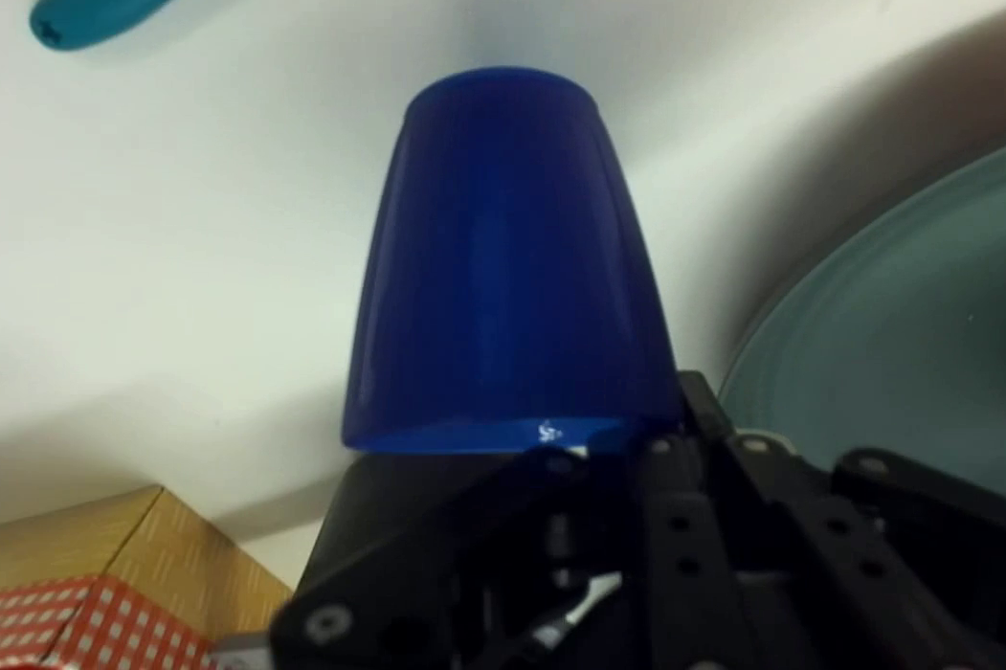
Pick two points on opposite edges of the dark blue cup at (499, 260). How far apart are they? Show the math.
Real size ≈ 6.2 cm
Edge pixels: (367, 262), (648, 258)
Size in the image = √((648 − 367)² + (262 − 258)²) = 281 px
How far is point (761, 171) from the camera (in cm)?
21.9
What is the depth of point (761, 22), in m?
0.19
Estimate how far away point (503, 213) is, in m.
0.14
